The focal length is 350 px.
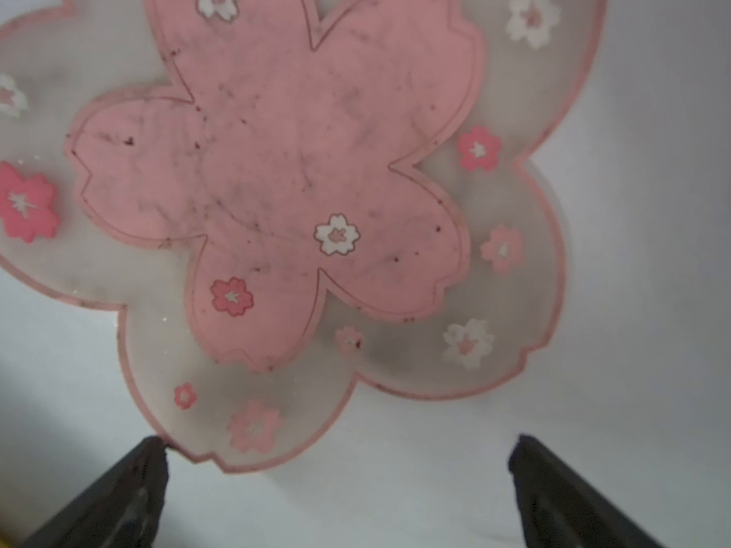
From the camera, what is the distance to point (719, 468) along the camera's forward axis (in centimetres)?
12.3

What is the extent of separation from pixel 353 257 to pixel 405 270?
0.047 ft

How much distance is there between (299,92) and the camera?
0.079 meters

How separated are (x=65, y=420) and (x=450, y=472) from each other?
120 mm

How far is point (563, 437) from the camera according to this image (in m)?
0.116

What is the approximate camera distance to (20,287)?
8.8 cm

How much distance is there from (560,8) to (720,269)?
0.077 m

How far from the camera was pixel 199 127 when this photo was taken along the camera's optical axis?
0.080m

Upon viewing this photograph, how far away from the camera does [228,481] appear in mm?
112

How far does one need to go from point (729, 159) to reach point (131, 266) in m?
0.153

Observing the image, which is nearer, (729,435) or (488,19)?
(488,19)

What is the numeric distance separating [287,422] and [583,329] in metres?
0.089

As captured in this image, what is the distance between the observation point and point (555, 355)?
107mm

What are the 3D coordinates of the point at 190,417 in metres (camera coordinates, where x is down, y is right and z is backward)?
(0.040, -0.053, -0.104)

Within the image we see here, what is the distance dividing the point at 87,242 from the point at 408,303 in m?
0.086

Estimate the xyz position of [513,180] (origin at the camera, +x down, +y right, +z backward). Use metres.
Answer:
(-0.022, 0.036, -0.090)

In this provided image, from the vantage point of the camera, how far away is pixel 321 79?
79 millimetres

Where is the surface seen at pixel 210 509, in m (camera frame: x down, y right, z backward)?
(0.072, -0.051, -0.115)

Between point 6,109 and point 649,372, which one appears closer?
point 6,109

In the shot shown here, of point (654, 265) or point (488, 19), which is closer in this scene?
point (488, 19)

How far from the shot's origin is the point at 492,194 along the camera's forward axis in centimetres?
9.1
